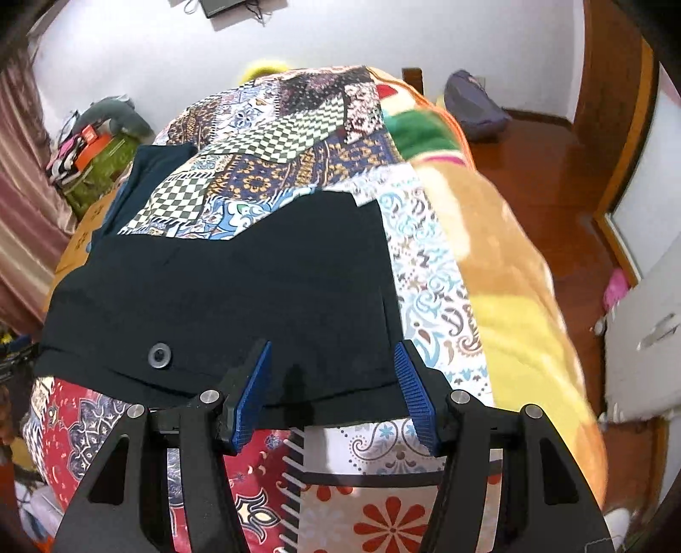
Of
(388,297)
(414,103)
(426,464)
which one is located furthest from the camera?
(414,103)

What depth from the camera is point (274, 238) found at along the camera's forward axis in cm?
20.7

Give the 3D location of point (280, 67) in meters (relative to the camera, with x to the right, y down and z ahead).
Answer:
(-0.281, -1.171, 1.054)

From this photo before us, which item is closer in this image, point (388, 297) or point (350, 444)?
point (350, 444)

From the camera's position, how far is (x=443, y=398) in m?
0.07

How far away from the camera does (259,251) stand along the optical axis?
0.20m

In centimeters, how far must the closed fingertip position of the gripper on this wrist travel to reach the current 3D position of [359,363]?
1.9

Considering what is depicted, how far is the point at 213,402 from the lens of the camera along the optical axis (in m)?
0.07

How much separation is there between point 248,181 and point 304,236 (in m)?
0.22

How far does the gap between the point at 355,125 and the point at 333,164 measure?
0.317 feet

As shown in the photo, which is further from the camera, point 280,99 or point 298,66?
point 298,66

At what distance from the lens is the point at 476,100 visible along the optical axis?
972 mm

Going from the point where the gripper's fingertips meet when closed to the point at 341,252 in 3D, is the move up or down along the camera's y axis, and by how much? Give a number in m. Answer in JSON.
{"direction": "up", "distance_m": 0.059}

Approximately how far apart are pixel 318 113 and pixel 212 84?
1229 millimetres

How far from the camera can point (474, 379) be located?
114 millimetres

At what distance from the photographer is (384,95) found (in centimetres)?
38.5

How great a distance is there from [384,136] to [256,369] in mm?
347

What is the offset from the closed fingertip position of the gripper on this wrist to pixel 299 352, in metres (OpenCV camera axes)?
(-0.021, 0.004, 0.021)

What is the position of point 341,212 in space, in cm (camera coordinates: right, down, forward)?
(0.8, -5.9, 21.5)

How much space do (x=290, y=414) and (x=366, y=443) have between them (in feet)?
0.14

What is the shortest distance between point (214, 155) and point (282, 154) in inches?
4.79

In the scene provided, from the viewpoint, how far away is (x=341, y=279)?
0.18m

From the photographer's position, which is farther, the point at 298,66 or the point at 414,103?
the point at 298,66

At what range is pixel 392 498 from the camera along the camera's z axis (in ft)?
0.30

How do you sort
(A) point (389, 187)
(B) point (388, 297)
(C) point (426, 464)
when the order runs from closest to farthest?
1. (C) point (426, 464)
2. (B) point (388, 297)
3. (A) point (389, 187)

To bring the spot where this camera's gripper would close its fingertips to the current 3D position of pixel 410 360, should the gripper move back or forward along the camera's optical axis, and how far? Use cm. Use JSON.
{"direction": "back", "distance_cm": 3.4}

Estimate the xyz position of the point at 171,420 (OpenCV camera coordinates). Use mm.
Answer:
(-50, 43, 62)
